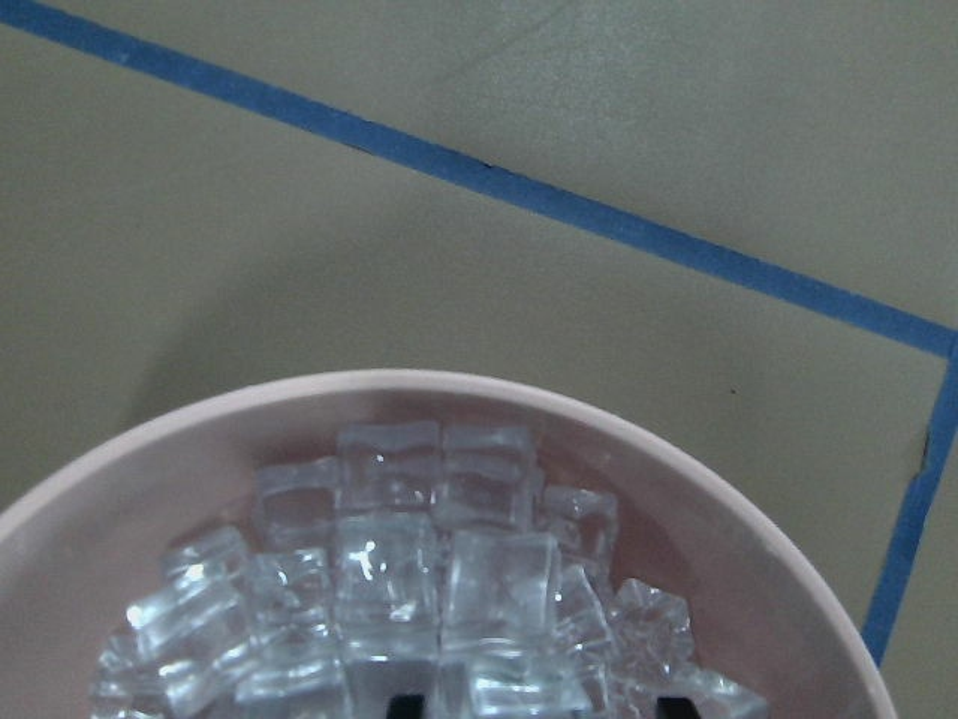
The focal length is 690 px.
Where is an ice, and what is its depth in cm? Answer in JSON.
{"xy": [294, 513], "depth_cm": 17.1}
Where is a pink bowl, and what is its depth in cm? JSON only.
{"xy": [84, 538], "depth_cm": 14.4}
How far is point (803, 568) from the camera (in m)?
0.127
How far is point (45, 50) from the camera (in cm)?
21.5
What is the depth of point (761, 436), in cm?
22.6
